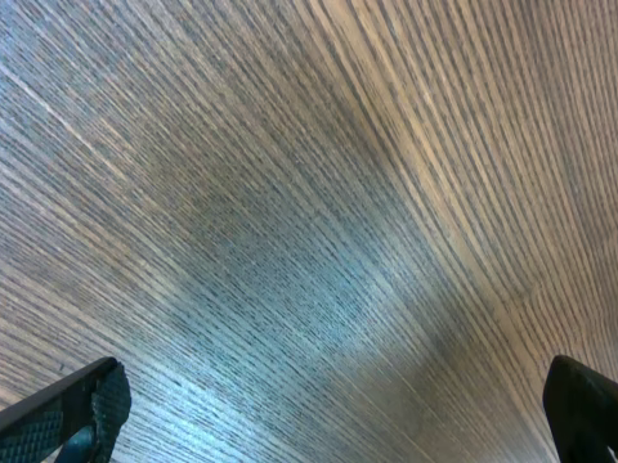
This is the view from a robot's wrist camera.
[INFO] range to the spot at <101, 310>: 4 in
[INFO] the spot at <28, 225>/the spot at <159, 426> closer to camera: the spot at <28, 225>
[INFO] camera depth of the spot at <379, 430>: 6 in
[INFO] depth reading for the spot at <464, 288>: 6 in
